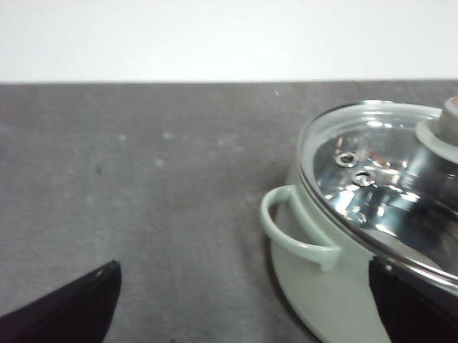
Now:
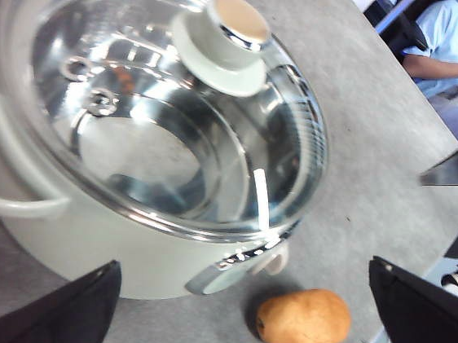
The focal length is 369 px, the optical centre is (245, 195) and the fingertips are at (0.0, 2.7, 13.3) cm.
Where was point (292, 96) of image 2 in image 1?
out of view
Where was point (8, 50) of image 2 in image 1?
[302, 155]
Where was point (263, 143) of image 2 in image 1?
out of view
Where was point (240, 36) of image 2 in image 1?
out of view
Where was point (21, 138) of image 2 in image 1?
[308, 205]
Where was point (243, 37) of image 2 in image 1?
out of view
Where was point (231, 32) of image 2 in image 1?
out of view
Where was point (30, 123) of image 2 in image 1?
[315, 192]
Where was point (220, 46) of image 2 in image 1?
out of view
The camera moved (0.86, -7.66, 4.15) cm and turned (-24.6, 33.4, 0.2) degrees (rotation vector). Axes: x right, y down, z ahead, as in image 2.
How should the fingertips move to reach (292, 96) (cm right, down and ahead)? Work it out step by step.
Match in image 1: out of view, so can't triangulate
Depth by eye ≈ 34.0 cm
Right of the camera = (x − centre x) × depth / focal length = (292 − 245) × 34.0 / 369 = 4.3 cm
Down from the camera = (y − centre y) × depth / focal length = (96 − 195) × 34.0 / 369 = -9.1 cm
Offset = (right, down, depth) − fingertips = (4.3, -9.1, 34.0) − (0.0, 2.7, 13.3) = (4.3, -11.8, 20.7) cm
Between the fingers? no
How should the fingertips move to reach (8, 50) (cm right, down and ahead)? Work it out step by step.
Match in image 1: (302, 155)
Lens distortion: small
Without the rotation = (302, 155) rotated by (24.6, -33.4, -0.2) degrees = (62, -43)
Disparity in y = -43 − 50 = -93 px
Pixels from centre = -43 − 195 = -238 px
Depth = (focal length × move down − pixels from centre × move ahead) / disparity = (369 × (-7.66) − (-238) × 4.15) / (-93) = (-2826.54 − (-987.7)) / (-93) = -1838.84 / (-93) = 19.8 cm
Right of the camera = (x − centre x) × depth / focal length = (8 − 245) × 19.8 / 369 = -12.7 cm
Down from the camera = (y − centre y) × depth / focal length = (50 − 195) × 19.8 / 369 = -7.8 cm
Offset = (right, down, depth) − fingertips = (-12.7, -7.8, 19.8) − (0.0, 2.7, 13.3) = (-12.7, -10.5, 6.5) cm
Between the fingers? no
